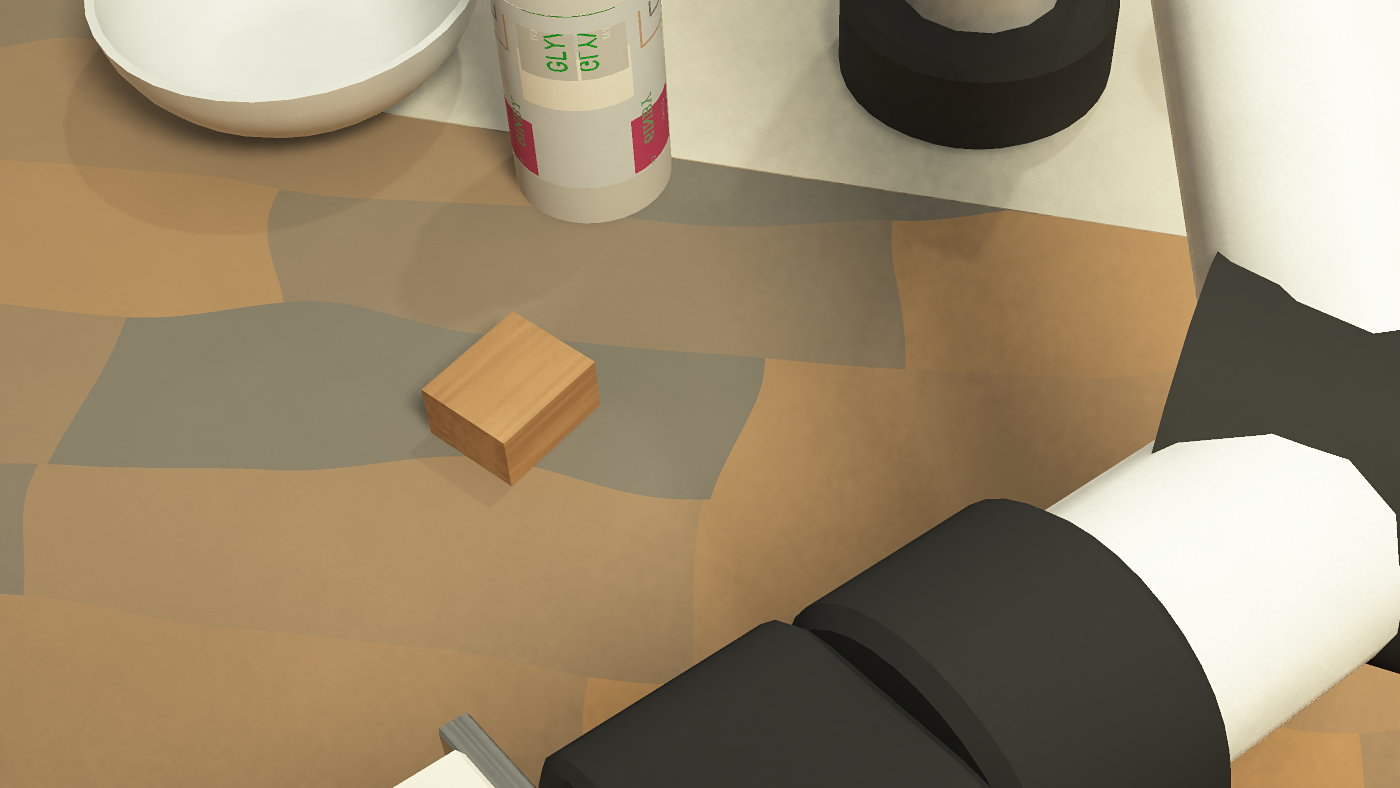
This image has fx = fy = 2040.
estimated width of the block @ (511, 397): 4 cm.
